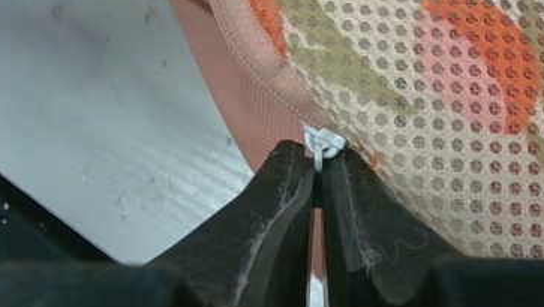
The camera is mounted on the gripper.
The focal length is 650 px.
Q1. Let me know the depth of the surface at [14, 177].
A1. approx. 9.1 in

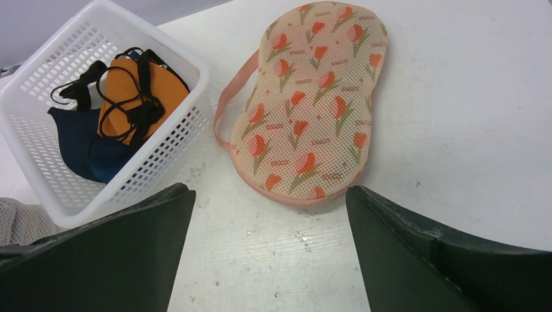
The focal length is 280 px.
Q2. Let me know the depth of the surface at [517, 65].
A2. approx. 13.8 in

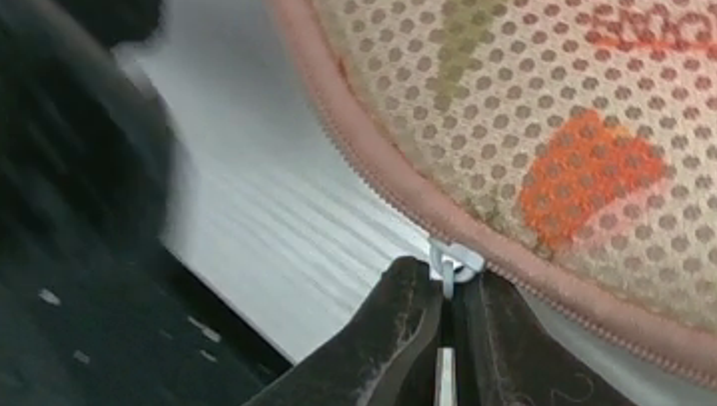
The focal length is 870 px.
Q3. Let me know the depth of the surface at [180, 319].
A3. approx. 8.1 in

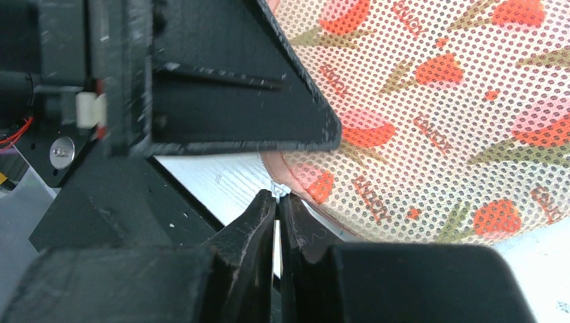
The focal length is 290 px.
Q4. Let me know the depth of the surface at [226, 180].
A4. approx. 8.6 in

